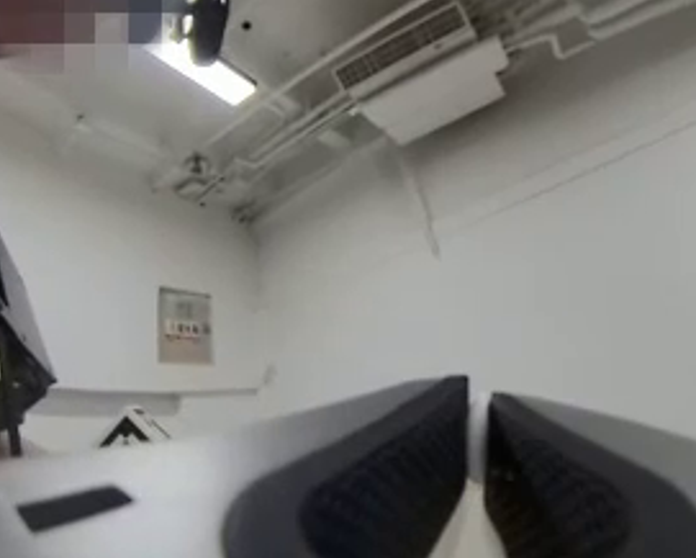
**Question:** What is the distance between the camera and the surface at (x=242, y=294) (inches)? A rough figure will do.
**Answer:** 148

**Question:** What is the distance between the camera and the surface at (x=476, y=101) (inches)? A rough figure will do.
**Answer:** 92

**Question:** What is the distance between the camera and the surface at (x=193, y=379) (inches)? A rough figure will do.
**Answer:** 124

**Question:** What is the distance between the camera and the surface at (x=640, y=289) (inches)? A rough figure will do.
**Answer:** 70

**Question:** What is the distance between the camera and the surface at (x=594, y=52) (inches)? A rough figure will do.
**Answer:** 81

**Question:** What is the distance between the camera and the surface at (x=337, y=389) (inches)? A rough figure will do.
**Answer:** 121

